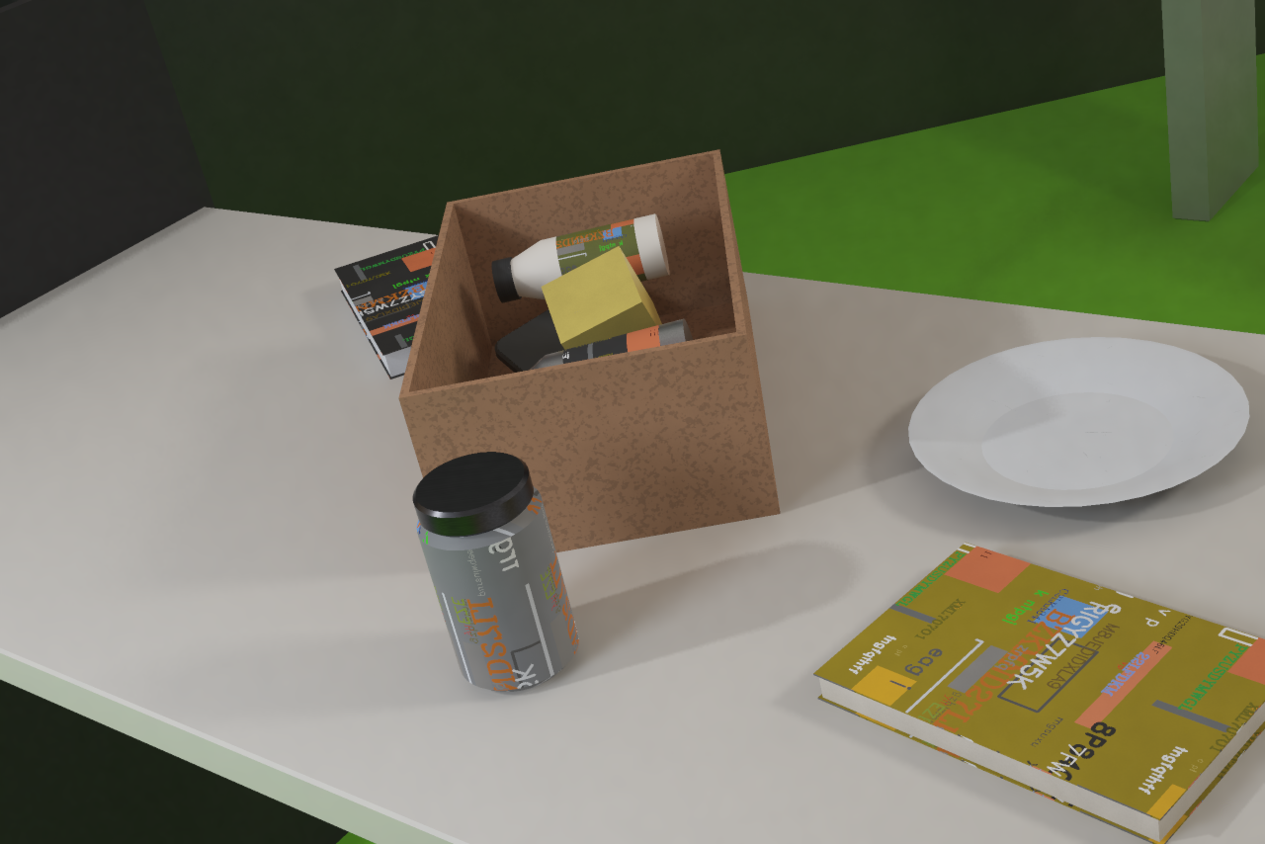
Work out how far the plate seen at (1078, 422) is from the camera's viewpoint. Round it.
Answer: 1.0 m
The bottle seen at (578, 251) is less than 2 m from camera, true? (yes/no)
Answer: Yes
From where the camera sits, does the spot at (417, 276) lie nearer than the jar seen at (495, 571)? (yes/no)
Answer: No
Does the camera see the spot at (1006, 608) from a shorter distance than the spot at (553, 315)? (yes/no)
Answer: Yes
